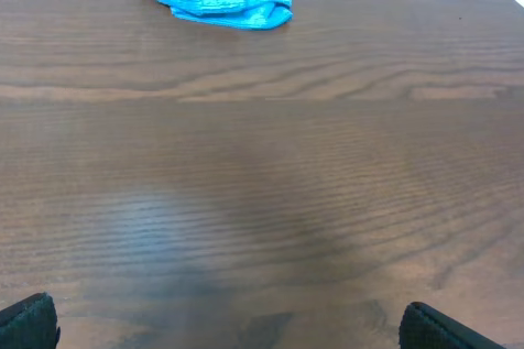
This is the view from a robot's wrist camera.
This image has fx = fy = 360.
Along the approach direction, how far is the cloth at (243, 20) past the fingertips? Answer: I'd say 0.333 m.
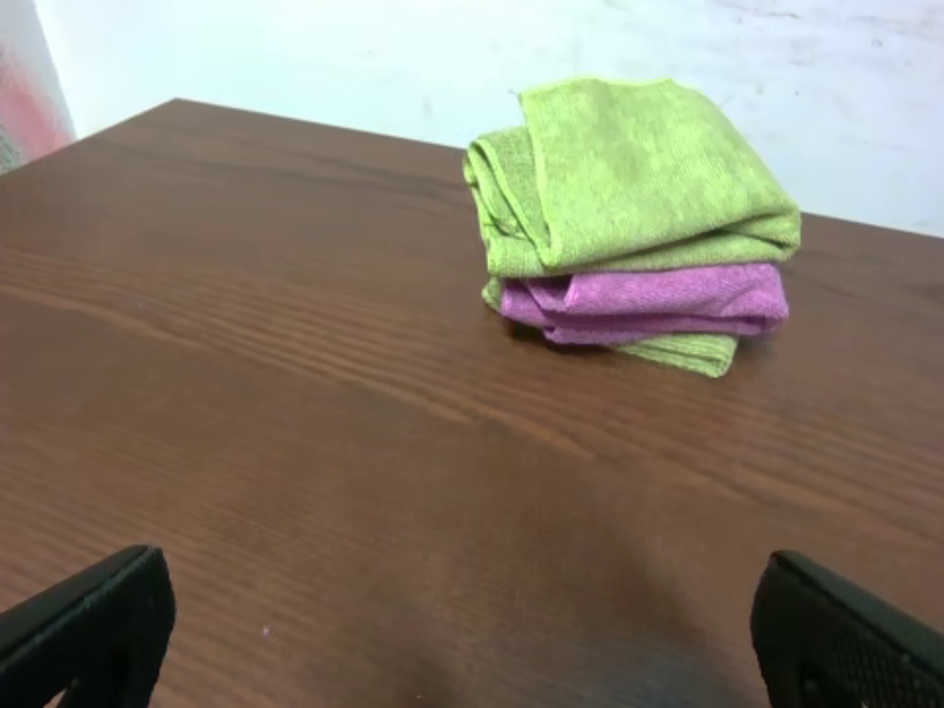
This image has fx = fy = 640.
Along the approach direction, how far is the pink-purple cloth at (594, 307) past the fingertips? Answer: I'd say 0.231 m.
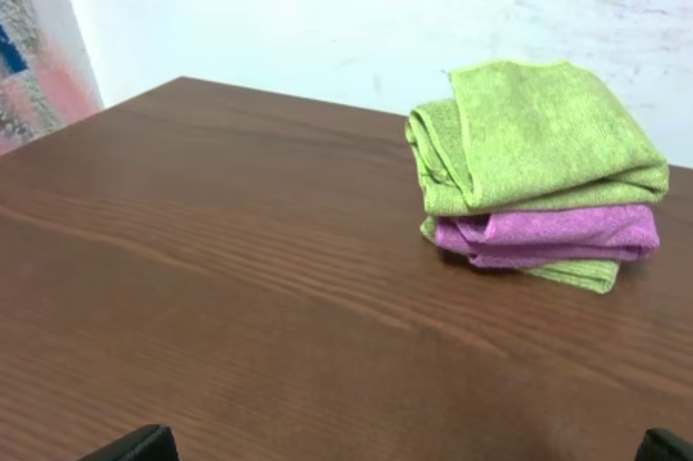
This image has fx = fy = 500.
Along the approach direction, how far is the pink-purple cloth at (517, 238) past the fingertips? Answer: I'd say 0.231 m.
